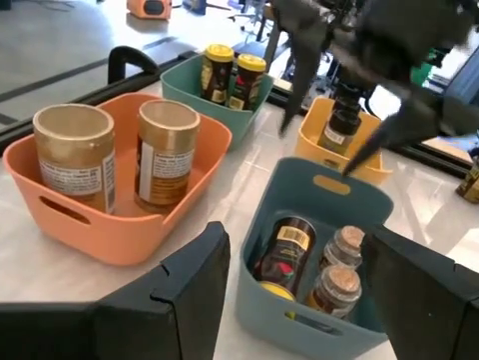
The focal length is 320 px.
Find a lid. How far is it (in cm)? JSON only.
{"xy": [220, 53], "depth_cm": 54.2}
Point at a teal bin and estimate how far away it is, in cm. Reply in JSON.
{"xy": [308, 193], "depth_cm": 40.7}
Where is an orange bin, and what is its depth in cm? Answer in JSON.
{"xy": [120, 236], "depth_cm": 25.9}
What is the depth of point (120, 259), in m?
0.286
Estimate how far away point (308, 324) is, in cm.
25.4
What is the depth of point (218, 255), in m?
0.084
